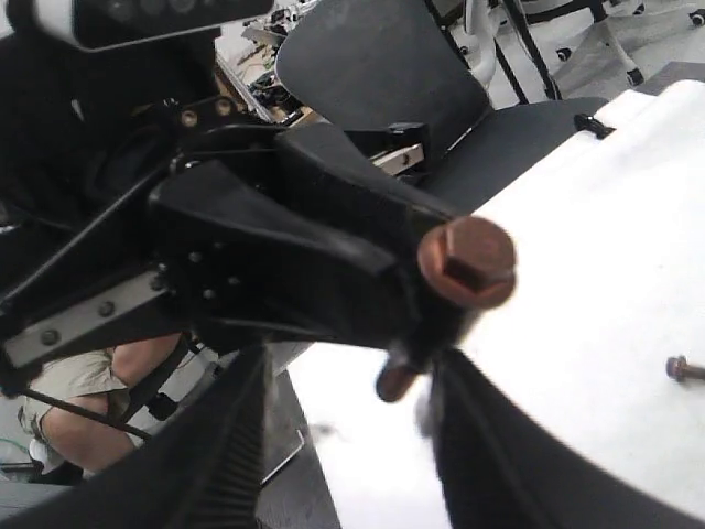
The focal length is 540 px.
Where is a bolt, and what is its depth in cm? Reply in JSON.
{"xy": [466, 254], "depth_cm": 10.4}
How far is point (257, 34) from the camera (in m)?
3.21
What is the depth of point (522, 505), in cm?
6.6
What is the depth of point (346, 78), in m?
1.51
